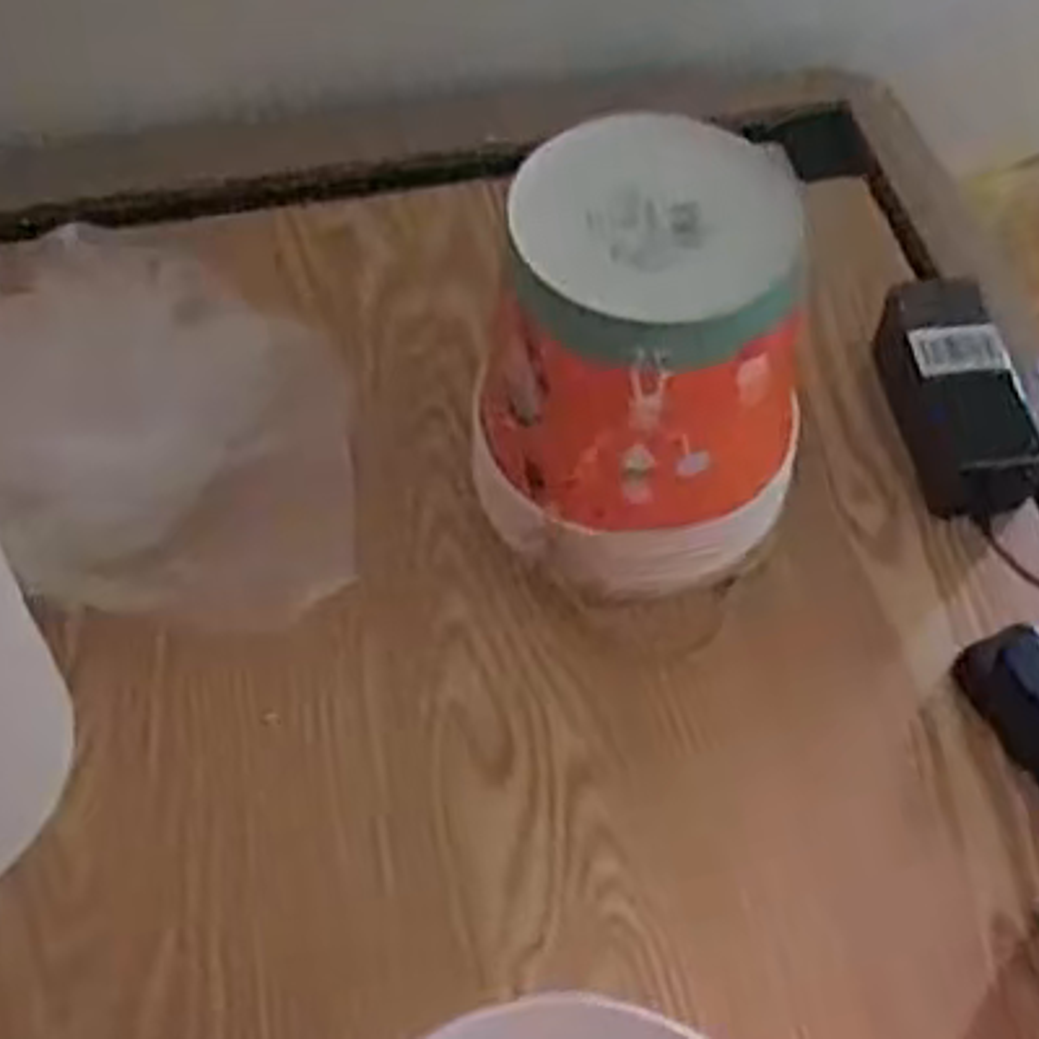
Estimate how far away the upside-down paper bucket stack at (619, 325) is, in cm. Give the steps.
Edges: (641, 112), (641, 596)
True size ~ 23.1 cm
Size in the image = 596 - 112 = 484 px
Focal length ~ 1480 px
Depth = focal length * true size / size in the image = 1480 * 23.1 / 484 = 70.6 cm
